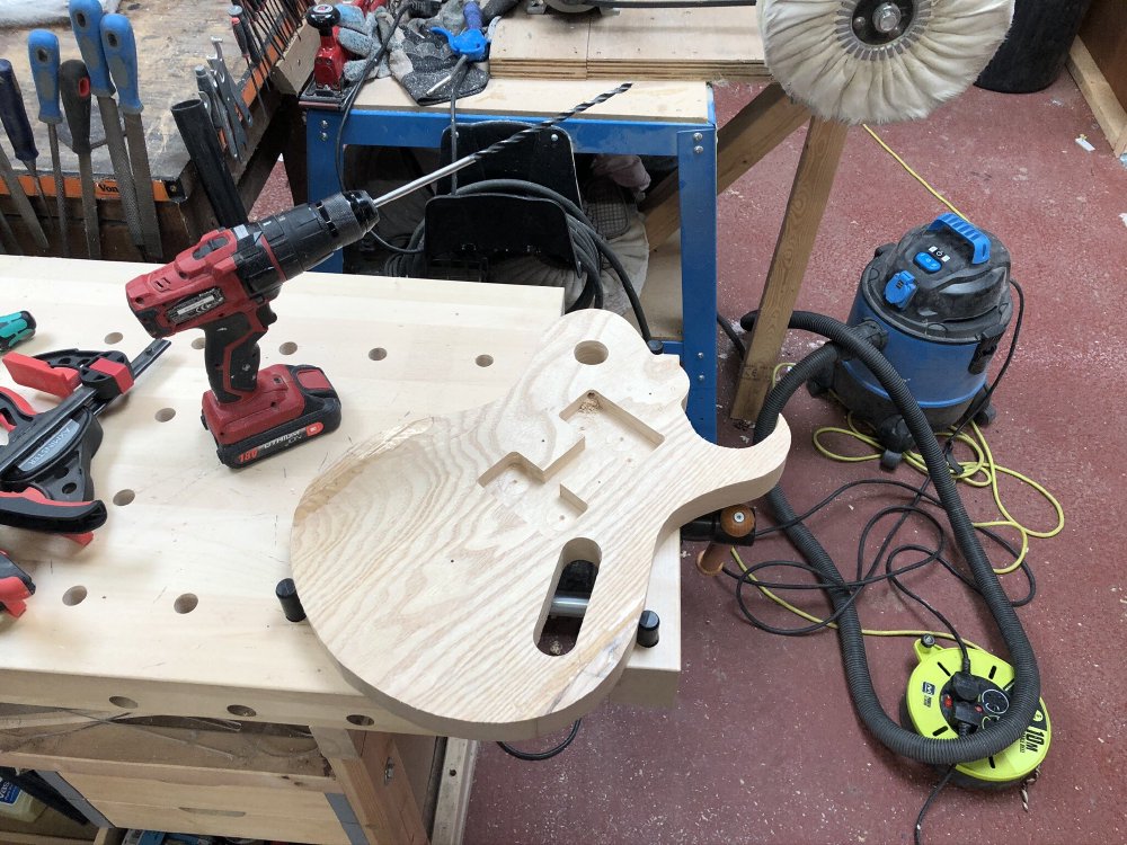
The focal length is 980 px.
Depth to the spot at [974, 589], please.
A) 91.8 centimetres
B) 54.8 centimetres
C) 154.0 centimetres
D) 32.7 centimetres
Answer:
C
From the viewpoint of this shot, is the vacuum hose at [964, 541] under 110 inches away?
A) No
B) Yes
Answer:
B
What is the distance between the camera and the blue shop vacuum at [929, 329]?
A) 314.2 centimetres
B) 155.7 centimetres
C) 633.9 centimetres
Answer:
B
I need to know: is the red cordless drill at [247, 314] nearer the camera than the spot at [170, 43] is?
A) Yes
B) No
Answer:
A
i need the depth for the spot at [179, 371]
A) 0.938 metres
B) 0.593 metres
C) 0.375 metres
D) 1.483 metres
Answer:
A
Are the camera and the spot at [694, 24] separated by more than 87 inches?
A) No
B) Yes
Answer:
A
